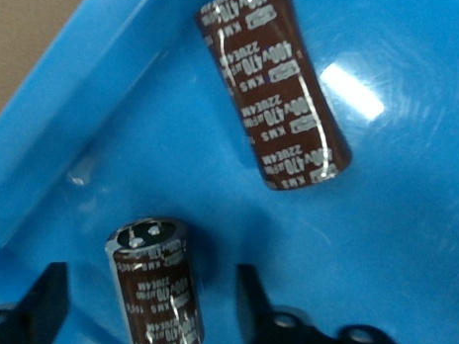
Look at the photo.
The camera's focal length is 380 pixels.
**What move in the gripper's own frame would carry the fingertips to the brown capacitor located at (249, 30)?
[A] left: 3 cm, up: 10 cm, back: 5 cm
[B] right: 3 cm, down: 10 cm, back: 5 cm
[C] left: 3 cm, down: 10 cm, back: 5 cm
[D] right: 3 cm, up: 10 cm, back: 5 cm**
D

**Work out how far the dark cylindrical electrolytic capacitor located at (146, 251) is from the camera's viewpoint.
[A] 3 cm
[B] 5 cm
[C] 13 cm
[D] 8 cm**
C

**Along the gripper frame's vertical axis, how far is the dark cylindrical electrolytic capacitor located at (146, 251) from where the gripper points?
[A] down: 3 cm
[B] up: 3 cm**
B

